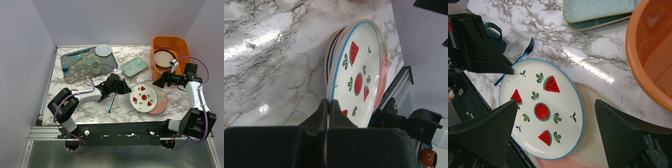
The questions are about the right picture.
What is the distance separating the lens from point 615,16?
0.916 feet

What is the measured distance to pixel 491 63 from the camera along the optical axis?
27.1 centimetres

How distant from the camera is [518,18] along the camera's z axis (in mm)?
463

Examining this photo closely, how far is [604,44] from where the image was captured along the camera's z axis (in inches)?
12.22

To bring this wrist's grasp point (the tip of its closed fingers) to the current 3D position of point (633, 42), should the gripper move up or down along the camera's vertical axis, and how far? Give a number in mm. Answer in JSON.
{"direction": "up", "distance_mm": 58}

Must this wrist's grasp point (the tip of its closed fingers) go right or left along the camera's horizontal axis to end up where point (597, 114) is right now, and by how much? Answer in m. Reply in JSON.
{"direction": "right", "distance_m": 0.043}

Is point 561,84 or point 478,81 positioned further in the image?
point 478,81

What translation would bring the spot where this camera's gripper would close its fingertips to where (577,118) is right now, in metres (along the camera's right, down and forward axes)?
(0.035, 0.040, 0.093)

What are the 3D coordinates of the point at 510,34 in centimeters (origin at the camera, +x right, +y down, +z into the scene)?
(-17.4, -17.5, 47.1)

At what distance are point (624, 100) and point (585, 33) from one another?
0.593 ft

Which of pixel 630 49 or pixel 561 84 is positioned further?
pixel 561 84

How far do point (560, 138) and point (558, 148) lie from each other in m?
0.020

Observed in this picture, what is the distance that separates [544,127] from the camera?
0.284 meters

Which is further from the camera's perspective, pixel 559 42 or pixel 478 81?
pixel 478 81

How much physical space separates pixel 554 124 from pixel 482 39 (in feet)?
0.691

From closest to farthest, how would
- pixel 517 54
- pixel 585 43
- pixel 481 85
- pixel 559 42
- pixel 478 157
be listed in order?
1. pixel 478 157
2. pixel 585 43
3. pixel 559 42
4. pixel 517 54
5. pixel 481 85

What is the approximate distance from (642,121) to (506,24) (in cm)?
53.3

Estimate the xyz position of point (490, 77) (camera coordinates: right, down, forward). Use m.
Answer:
(-0.249, -0.026, 0.485)

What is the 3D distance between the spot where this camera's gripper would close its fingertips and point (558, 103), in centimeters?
11.3

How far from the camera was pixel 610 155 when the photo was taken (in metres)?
0.104

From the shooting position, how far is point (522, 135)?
1.023ft

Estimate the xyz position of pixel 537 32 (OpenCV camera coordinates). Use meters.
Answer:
(-0.070, -0.159, 0.413)

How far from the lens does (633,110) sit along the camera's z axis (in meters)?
0.263

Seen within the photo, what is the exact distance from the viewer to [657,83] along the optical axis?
23.4 centimetres

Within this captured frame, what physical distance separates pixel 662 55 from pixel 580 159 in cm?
23.5

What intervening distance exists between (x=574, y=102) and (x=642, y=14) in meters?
0.159

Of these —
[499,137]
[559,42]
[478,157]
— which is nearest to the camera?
[478,157]
